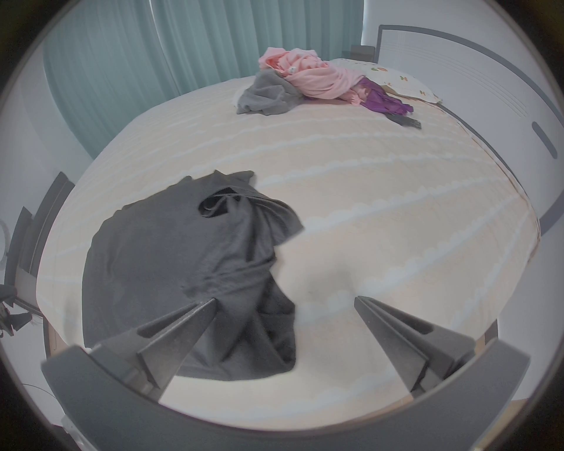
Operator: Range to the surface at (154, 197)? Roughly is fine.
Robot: About 165 mm from the camera.
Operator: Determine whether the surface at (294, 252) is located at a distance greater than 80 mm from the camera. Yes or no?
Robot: Yes.
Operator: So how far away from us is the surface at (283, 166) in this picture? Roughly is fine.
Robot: About 199 mm from the camera.
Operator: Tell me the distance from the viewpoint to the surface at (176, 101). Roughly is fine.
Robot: The depth is 667 mm.
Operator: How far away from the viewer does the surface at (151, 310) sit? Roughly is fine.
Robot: Close to 98 mm.
